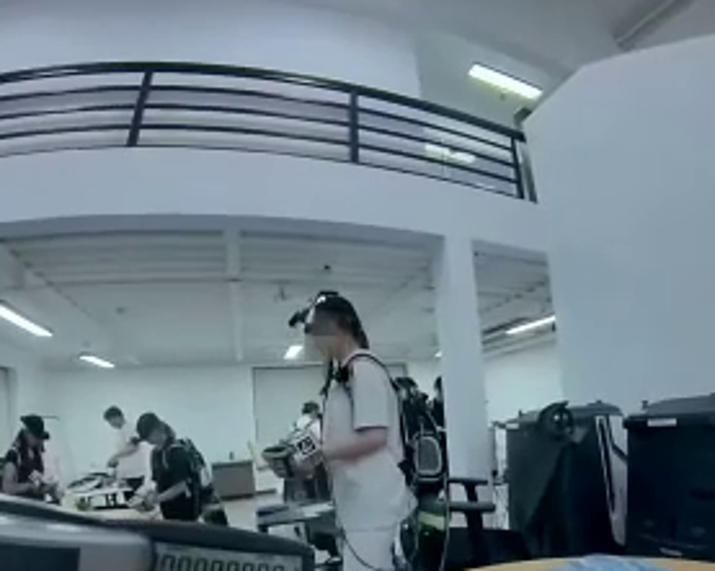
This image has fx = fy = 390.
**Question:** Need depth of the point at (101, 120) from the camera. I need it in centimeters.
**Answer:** 246.7

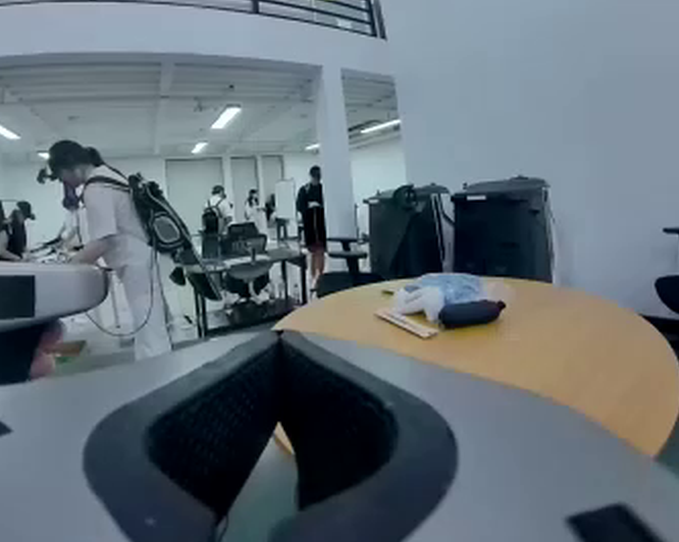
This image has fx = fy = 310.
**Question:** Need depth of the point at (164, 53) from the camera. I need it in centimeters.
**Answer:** 164.7

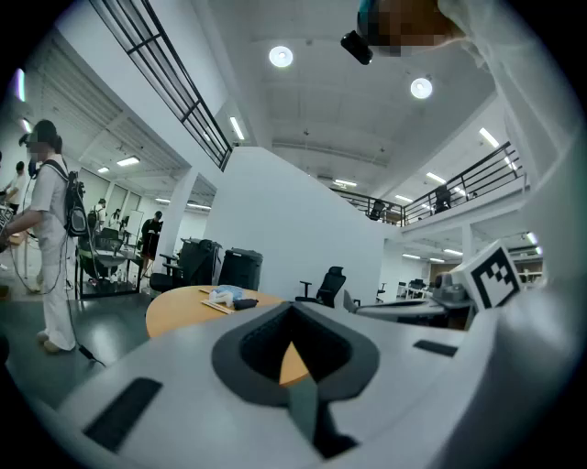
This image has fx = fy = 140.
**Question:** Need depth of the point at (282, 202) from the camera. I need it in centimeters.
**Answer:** 278.4

